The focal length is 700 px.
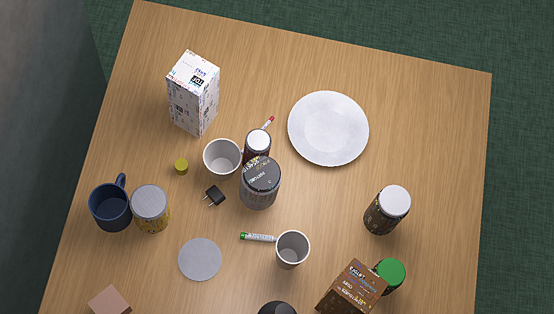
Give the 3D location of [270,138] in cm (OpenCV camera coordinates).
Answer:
(-1.4, -3.7, 140.3)

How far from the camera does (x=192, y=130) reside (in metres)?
1.51

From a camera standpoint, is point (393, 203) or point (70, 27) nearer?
point (393, 203)

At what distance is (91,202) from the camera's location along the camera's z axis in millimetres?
1388

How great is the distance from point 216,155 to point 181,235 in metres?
0.18

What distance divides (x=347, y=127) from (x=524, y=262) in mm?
1125

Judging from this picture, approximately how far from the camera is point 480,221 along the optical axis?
1.52 metres

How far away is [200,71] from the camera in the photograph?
53.21 inches

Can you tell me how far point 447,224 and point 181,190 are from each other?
575 mm

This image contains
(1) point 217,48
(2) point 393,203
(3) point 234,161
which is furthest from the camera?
(1) point 217,48

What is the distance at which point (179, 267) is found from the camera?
4.668 ft

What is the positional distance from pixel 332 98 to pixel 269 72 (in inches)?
6.15

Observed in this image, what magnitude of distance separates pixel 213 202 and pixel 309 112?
301 millimetres

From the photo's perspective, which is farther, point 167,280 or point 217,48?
point 217,48

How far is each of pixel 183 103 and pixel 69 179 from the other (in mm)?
671

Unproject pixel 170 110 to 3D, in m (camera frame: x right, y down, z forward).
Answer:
(-0.223, -0.098, 1.478)

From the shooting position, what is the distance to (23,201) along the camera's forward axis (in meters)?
1.57

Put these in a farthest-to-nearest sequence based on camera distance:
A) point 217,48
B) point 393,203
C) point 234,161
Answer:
point 217,48 → point 234,161 → point 393,203

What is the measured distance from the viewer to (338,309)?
130.4cm

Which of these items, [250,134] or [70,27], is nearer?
[250,134]

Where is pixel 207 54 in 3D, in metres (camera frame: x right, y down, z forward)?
(-0.159, -0.234, 1.607)

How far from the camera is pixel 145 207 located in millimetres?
1352

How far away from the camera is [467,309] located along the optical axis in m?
1.45
